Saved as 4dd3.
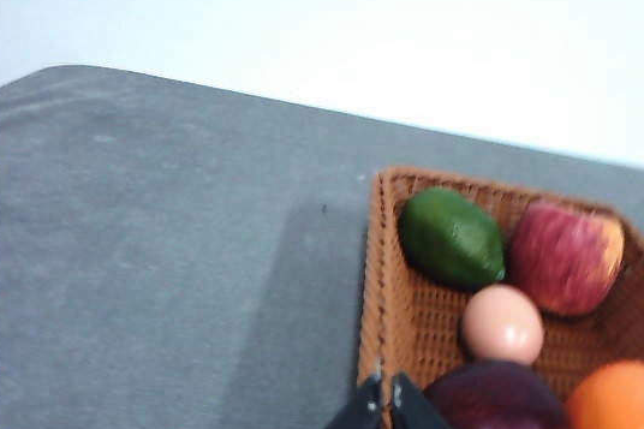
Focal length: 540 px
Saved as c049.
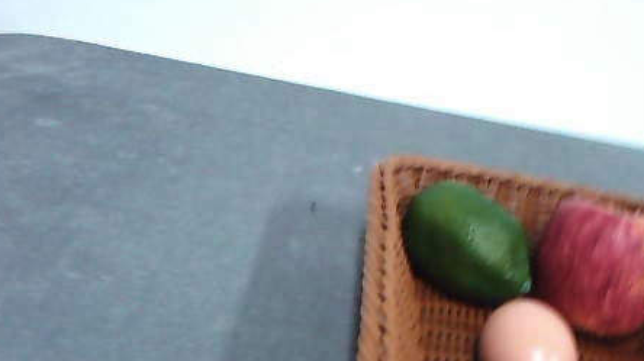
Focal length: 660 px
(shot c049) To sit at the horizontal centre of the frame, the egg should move left.
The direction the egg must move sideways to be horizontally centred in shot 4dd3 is left.
